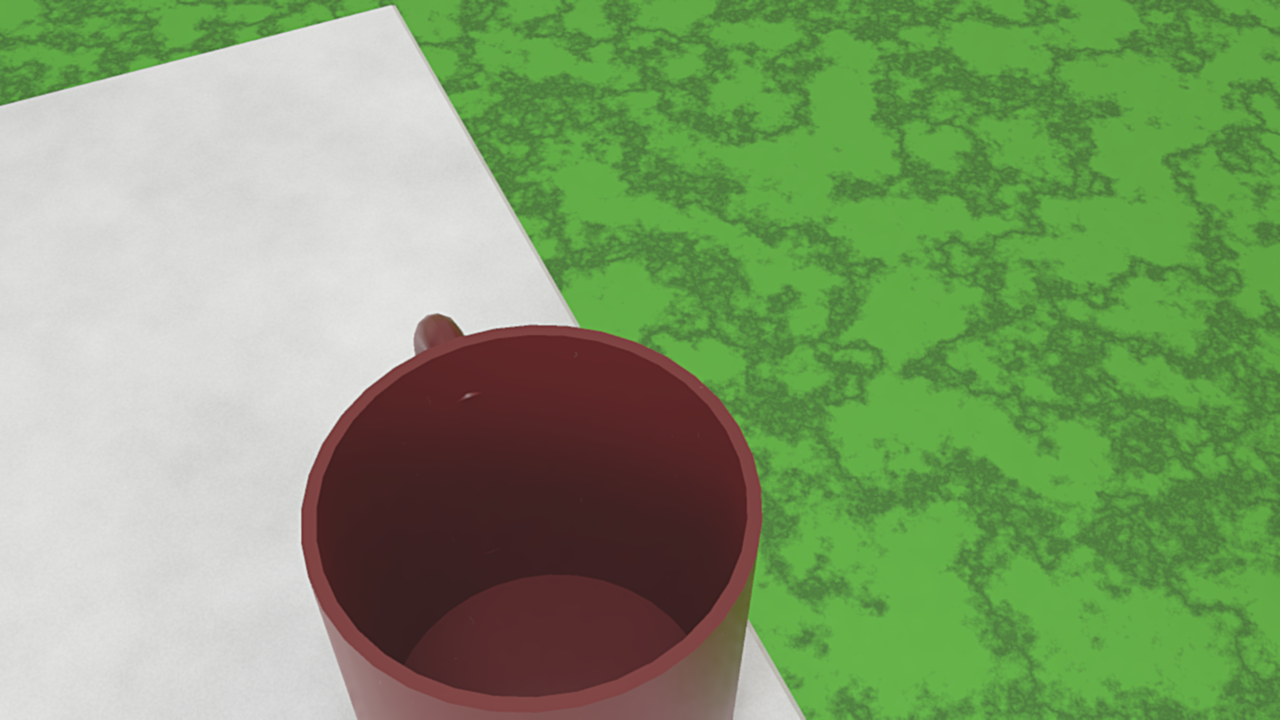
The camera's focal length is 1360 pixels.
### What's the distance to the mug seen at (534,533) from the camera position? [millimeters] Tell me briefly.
I'd estimate 361 mm.

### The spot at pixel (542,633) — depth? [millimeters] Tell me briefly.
367 mm from the camera.

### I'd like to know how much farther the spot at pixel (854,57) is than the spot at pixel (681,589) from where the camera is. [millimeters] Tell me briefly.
The spot at pixel (854,57) is 1311 mm farther back.

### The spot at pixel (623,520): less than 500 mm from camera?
yes

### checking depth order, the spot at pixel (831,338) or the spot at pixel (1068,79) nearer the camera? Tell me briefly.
I'd say the spot at pixel (831,338).

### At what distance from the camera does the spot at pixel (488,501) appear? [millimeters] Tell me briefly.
Its depth is about 344 mm.

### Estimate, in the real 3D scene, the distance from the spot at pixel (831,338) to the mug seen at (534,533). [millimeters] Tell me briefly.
About 1042 mm.

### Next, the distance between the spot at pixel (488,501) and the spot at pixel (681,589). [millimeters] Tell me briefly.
Just about 55 mm.

